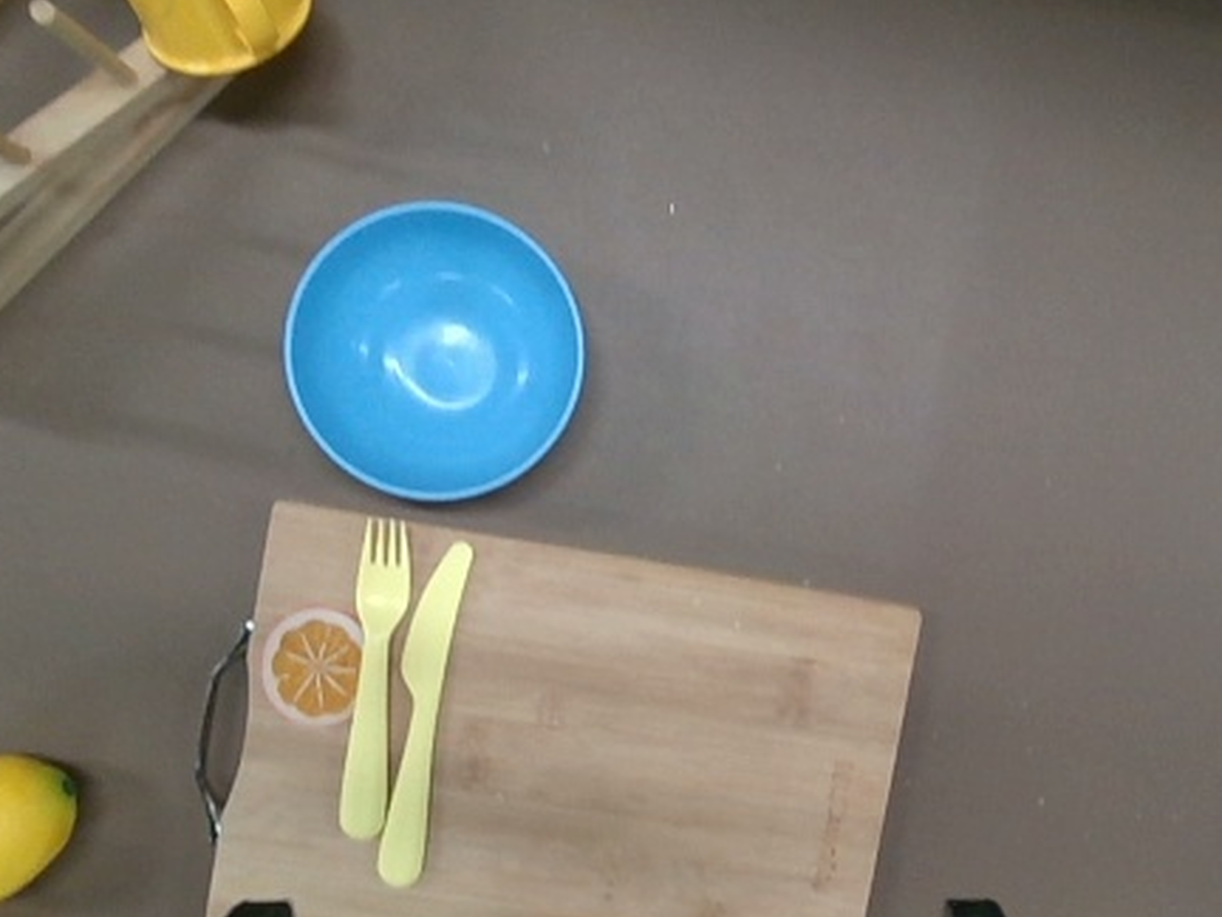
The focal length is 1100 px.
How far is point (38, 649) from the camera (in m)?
0.537
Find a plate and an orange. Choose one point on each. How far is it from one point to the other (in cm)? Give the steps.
Plate: pixel (434, 326), depth ≈ 53.0 cm
Orange: pixel (315, 646), depth ≈ 53.3 cm
Offset across the image ≈ 16.6 cm
Depth offset = 53.3 - 53.0 = 0.3 cm
Total distance = sqrt(offset across the image^2 + depth offset^2) = sqrt(16.6^2 + 0.3^2) = 16.6 cm
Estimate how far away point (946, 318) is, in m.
0.569
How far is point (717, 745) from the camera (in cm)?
55.5
